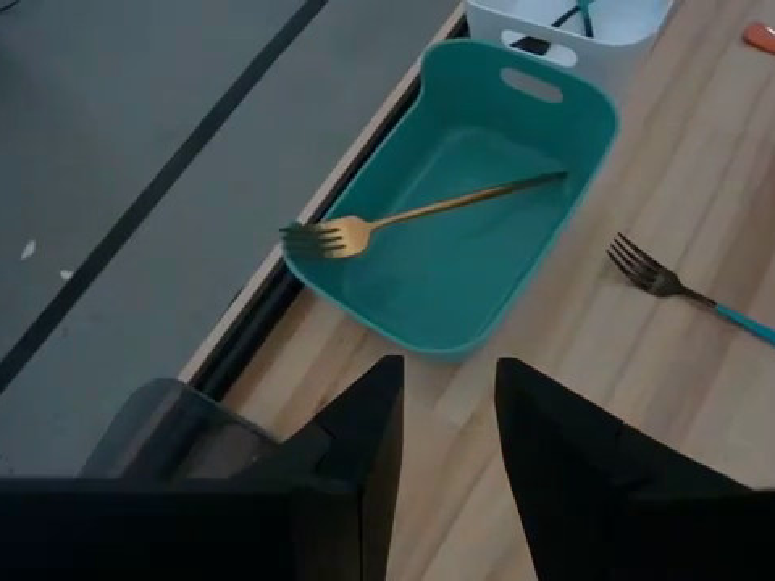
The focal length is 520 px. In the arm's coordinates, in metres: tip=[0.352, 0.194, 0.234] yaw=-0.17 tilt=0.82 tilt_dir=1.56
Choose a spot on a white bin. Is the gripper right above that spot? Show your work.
White bin: pixel (604, 57)
Going straight down, the gripper lands at: (496, 495)
Error right in the picture ≈ 0.092 m
Error up in the picture ≈ 0.260 m
Picture right, in the arm's axes = (cos(yaw), sin(yaw)) = (cos(-0.17), sin(-0.17)) = (0.986, -0.169)
Picture up, in the arm's axes = (-sin(yaw), cos(yaw)) = (0.169, 0.986)
Move = error right * picture right + error up * picture up = 0.092 * (0.986, -0.169) + 0.260 * (0.169, 0.986) = (0.135, 0.241) m
Target = tip + move = (0.352, 0.194) + (0.135, 0.241) = (0.487, 0.435) m
Length of the move = sqrt(0.135^2 + 0.241^2) = 0.276 m
Lined up (within 0.02 m)? 0.276 >= 0.02, so no
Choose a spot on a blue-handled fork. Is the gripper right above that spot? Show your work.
Blue-handled fork: pixel (646, 273)
Going straight down, the gripper lands at: (496, 495)
Error right in the picture ≈ 0.111 m
Error up in the picture ≈ 0.137 m
Picture right, in the arm's axes = (cos(yaw), sin(yaw)) = (cos(-0.17), sin(-0.17)) = (0.986, -0.169)
Picture up, in the arm's axes = (-sin(yaw), cos(yaw)) = (0.169, 0.986)
Move = error right * picture right + error up * picture up = 0.111 * (0.986, -0.169) + 0.137 * (0.169, 0.986) = (0.133, 0.116) m
Target = tip + move = (0.352, 0.194) + (0.133, 0.116) = (0.485, 0.310) m
Length of the move = sqrt(0.133^2 + 0.116^2) = 0.176 m
Lined up (within 0.02 m)? 0.176 >= 0.02, so no
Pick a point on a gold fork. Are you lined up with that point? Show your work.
Gold fork: pixel (335, 239)
Going straight down, the gripper lands at: (496, 495)
Error right in the picture ≈ -0.089 m
Error up in the picture ≈ 0.148 m
Picture right, in the arm's axes = (cos(yaw), sin(yaw)) = (cos(-0.17), sin(-0.17)) = (0.986, -0.169)
Picture up, in the arm's axes = (-sin(yaw), cos(yaw)) = (0.169, 0.986)
Move = error right * picture right + error up * picture up = -0.089 * (0.986, -0.169) + 0.148 * (0.169, 0.986) = (-0.063, 0.161) m
Target = tip + move = (0.352, 0.194) + (-0.063, 0.161) = (0.289, 0.355) m
Length of the move = sqrt((-0.063)^2 + 0.161^2) = 0.173 m
Lined up (within 0.02 m)? 0.173 >= 0.02, so no
